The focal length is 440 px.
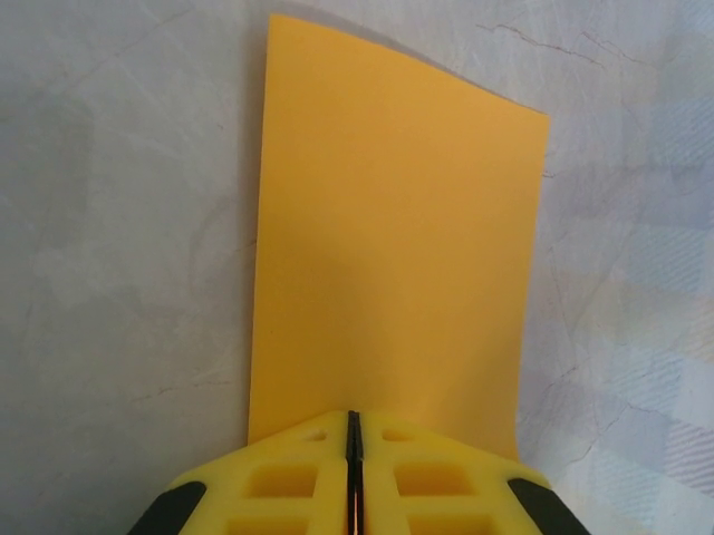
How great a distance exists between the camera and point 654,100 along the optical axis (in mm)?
182

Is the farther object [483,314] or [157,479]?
[483,314]

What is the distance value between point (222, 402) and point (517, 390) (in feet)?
0.334

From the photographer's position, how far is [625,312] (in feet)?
0.655

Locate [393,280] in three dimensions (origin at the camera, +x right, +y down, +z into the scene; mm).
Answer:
(9, 2, 94)

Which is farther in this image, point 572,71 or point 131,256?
point 572,71

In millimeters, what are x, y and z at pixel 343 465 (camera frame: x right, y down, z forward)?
(-1, 30, 67)

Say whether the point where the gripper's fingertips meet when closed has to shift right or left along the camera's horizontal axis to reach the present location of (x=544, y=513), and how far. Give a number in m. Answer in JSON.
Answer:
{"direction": "right", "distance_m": 0.024}

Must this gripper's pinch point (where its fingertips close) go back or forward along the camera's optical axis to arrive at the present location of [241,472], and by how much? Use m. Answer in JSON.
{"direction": "back", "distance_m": 0.027}

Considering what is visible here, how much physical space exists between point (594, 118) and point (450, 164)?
8.2cm

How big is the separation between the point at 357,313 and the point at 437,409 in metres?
0.042

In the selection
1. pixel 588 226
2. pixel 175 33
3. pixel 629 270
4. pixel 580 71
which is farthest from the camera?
pixel 629 270

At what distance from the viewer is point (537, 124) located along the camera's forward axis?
0.125 m

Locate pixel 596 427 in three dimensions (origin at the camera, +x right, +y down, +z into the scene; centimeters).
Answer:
(11.3, 7.3, 20.0)

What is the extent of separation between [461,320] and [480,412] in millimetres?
34

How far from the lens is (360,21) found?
0.081 m

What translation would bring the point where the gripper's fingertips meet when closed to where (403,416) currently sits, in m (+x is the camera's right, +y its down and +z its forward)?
(0.012, 0.000, 0.012)

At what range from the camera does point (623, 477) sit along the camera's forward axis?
0.241 meters

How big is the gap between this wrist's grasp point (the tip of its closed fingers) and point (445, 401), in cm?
3.3

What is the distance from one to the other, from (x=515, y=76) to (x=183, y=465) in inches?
4.67

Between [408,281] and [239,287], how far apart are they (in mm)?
40

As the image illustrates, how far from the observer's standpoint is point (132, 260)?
2.46 inches

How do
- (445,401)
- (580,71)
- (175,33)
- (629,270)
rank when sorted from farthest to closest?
(629,270)
(580,71)
(445,401)
(175,33)

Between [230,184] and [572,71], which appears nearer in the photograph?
[230,184]

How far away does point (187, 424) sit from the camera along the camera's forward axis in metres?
0.072

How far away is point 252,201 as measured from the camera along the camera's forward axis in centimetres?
7.3

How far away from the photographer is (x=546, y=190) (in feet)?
0.441
